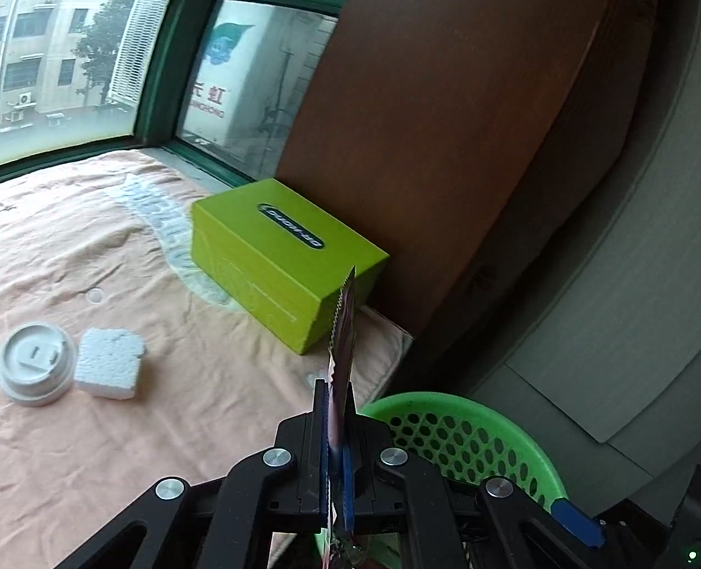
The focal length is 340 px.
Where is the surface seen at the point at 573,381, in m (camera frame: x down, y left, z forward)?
(0.197, -0.481, 0.597)

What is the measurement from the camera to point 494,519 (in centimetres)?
5.5

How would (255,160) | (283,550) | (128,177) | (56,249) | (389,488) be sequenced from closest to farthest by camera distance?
1. (389,488)
2. (283,550)
3. (56,249)
4. (128,177)
5. (255,160)

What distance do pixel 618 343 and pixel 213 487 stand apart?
73.8 centimetres

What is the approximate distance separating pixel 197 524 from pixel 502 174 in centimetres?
40.3

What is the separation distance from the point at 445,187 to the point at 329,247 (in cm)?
15.7

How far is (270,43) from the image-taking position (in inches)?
30.71

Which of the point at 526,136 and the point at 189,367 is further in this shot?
the point at 526,136

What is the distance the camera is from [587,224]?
0.556m

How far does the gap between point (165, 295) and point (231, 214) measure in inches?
4.76

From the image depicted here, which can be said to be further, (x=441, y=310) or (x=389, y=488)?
(x=441, y=310)

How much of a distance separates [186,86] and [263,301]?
25.62 inches

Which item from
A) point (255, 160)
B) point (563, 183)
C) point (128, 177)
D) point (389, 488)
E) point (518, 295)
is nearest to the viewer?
point (389, 488)

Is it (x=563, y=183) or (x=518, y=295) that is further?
(x=518, y=295)

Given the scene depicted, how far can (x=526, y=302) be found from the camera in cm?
67.7

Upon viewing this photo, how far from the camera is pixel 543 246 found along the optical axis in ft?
2.113

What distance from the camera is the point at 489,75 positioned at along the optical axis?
31.3 centimetres

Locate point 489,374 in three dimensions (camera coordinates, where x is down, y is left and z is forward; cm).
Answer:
(19.3, -30.8, 68.9)

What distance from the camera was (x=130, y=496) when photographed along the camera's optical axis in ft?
0.579

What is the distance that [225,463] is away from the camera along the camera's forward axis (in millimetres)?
235

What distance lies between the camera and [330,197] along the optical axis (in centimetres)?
45.5

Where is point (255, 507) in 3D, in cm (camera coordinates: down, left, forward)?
(4.5, 1.9, 5.7)

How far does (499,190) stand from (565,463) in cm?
75.1
